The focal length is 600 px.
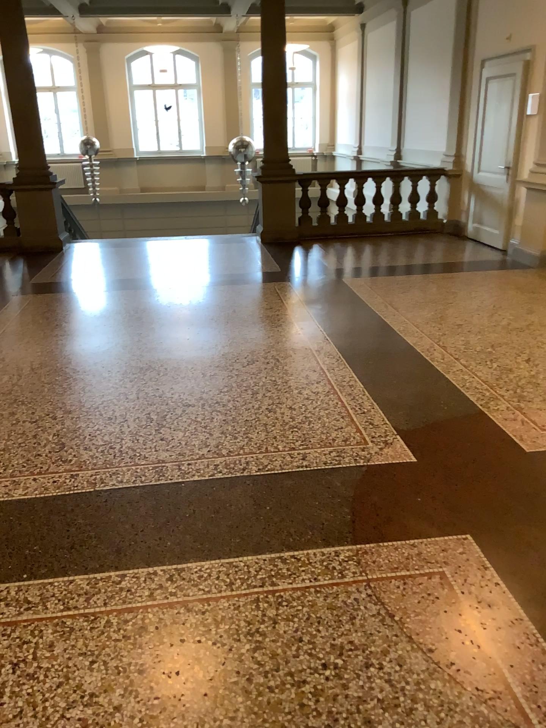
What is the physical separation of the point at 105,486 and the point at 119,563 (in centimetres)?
55

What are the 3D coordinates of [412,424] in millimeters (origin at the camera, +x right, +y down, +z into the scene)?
(750, 361, 3227)

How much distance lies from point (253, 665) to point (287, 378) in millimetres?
2203

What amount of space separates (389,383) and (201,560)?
6.19ft

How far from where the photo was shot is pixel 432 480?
8.85 ft

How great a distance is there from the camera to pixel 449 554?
2.23 meters

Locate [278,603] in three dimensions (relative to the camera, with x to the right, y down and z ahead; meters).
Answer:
(0.02, 0.82, 2.02)

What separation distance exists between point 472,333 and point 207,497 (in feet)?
9.27

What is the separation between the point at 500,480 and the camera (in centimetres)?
267

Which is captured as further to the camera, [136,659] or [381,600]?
[381,600]

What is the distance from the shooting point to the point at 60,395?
3658mm

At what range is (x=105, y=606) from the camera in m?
2.02

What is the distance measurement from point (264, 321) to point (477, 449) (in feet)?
7.85

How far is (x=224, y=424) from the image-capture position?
3260 millimetres

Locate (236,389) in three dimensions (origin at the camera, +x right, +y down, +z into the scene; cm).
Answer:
(-22, 20, 369)

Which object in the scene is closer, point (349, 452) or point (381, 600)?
point (381, 600)

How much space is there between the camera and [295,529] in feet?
7.86

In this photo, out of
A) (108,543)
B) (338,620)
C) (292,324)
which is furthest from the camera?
(292,324)

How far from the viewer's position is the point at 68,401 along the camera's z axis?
357cm

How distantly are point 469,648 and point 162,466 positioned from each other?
1560 mm

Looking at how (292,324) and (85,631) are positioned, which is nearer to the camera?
(85,631)

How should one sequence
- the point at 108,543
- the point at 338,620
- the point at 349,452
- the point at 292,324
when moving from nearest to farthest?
the point at 338,620 < the point at 108,543 < the point at 349,452 < the point at 292,324

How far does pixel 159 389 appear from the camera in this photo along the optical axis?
3.70 meters
